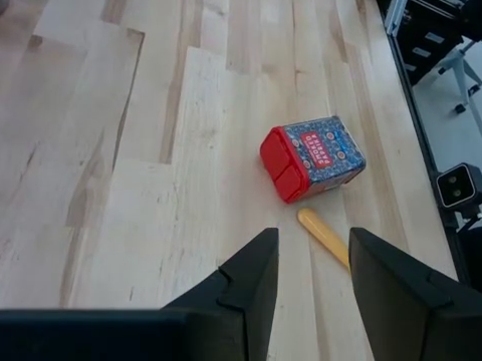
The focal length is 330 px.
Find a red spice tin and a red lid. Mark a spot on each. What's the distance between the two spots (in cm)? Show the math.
Red spice tin: at (309, 151), depth ≈ 30.1 cm
Red lid: at (282, 163), depth ≈ 29.8 cm
Difference across the image ≈ 2.7 cm
Depth difference = 30.1 − 29.8 = 0.3 cm
Distance = √(difference across the image² + depth difference²) = √(2.7² + 0.3²) = 2.7 cm
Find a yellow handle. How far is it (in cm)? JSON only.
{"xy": [309, 220], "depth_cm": 31.1}
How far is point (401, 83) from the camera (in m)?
0.50
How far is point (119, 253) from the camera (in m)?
0.24
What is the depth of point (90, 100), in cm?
28.1
